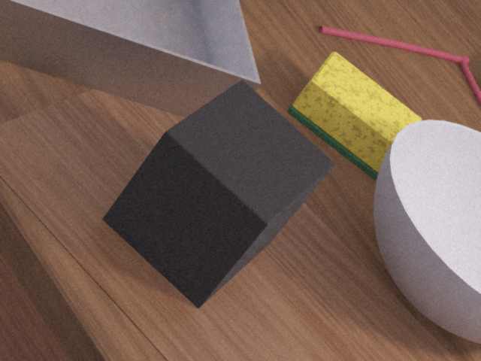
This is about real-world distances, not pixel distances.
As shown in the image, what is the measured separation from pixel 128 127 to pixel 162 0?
6.52 inches

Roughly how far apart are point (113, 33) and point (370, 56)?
0.339m

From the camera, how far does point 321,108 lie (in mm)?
1116

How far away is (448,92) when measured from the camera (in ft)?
4.237

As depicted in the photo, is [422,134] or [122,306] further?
[422,134]

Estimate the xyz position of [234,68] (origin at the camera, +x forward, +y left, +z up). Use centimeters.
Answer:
(107.2, 0.4, 8.2)

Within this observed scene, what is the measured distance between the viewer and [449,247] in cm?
111.0

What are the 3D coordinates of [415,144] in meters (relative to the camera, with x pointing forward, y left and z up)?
(1.082, -0.130, 0.027)

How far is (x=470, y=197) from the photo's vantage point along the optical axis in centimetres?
112.2

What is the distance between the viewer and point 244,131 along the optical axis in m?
0.922

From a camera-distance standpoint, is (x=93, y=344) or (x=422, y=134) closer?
(x=93, y=344)

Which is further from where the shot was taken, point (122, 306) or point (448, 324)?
point (448, 324)

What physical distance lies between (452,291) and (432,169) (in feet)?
0.531

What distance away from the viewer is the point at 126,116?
39.92 inches

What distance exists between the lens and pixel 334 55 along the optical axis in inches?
45.22

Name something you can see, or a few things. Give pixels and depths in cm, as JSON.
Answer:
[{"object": "box", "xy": [217, 191], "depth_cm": 87.7}]

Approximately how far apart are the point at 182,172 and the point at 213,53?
9.62 inches

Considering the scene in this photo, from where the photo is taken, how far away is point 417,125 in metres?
1.064
